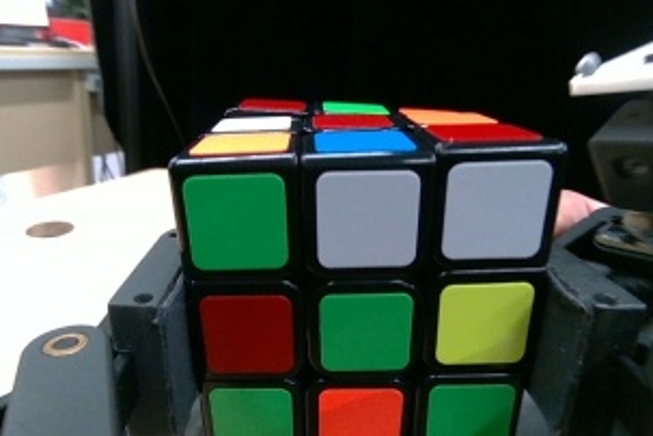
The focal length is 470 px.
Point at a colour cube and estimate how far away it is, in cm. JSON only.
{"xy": [367, 210], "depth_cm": 7.5}
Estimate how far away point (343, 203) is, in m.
0.07
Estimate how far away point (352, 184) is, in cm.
7.4
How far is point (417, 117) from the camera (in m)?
0.10
